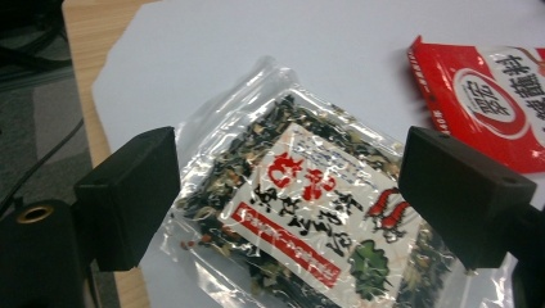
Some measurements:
(1) Check whether the surface at (251, 137) lies at a greater depth than the surface at (254, 46). Answer yes or no.
Solution: No.
(2) depth of the surface at (420, 31)
Answer in a sentence.
Solution: I'd say 32.6 centimeters.
(3) How much distance separates the camera from the surface at (395, 293)? Tell me briefly.
Solution: 17.0 centimeters.
(4) Report the point-to-point distance between the surface at (251, 137) and the surface at (223, 67). Tell me briefly.
Solution: About 9.4 centimeters apart.
(5) How far from the surface at (320, 278) is the surface at (214, 228)? Tell me briefly.
Solution: Approximately 7.3 centimeters.
(6) How distant is the surface at (254, 46) from the surface at (395, 293)? Tell me briefly.
Solution: Close to 24.8 centimeters.
